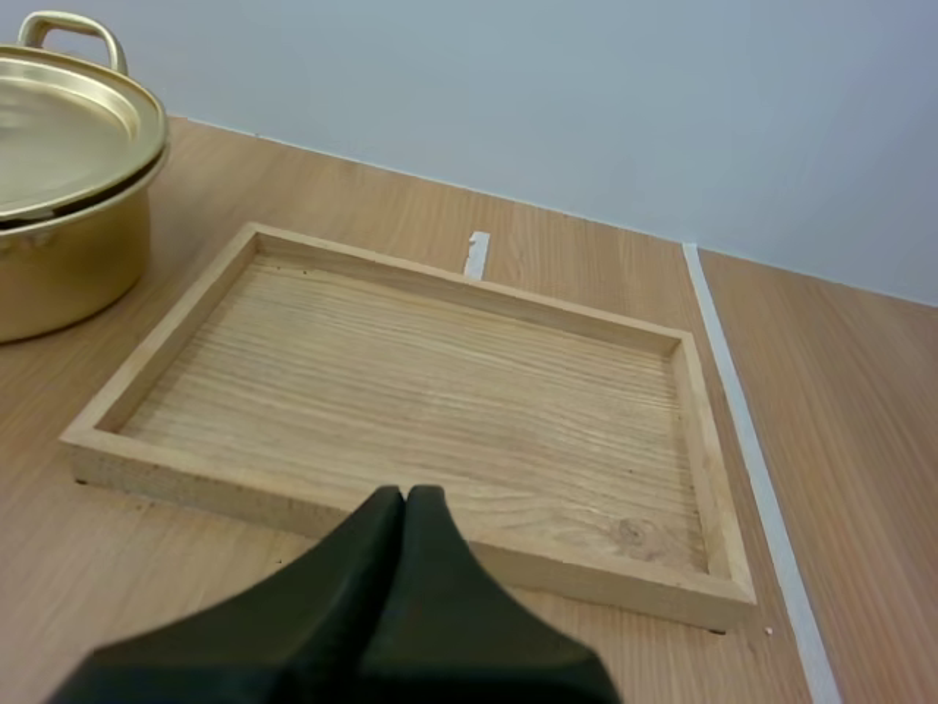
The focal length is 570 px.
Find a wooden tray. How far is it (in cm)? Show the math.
Location: (317, 373)
Edge pixels: (139, 345), (728, 488)
Apparent span = √((728 - 139)² + (488 - 345)²) = 606 px
True span ≈ 26.0 cm
Depth = focal length · true span / apparent span = 570 · 26.0 / 606 = 24.5 cm
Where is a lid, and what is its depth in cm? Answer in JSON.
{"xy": [82, 128], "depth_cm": 26.5}
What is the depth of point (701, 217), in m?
0.440
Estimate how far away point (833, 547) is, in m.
0.265
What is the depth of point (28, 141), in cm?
24.2
